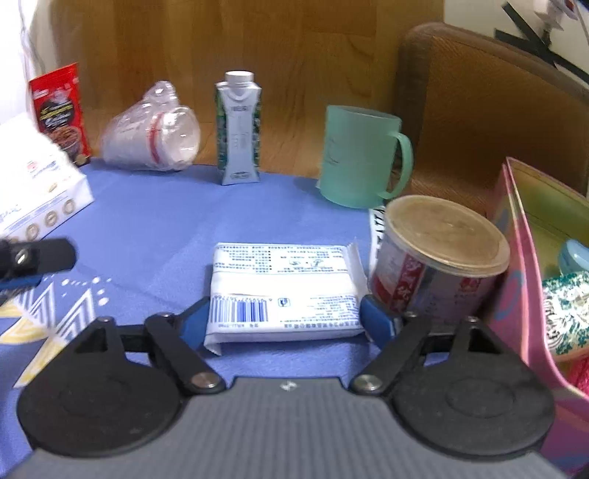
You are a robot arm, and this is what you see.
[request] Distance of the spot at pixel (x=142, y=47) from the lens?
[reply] About 33.3 cm from the camera.
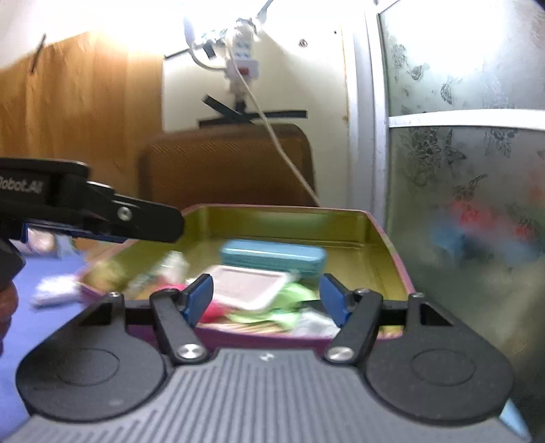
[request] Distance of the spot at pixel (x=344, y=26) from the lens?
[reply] About 45.0 cm from the camera.
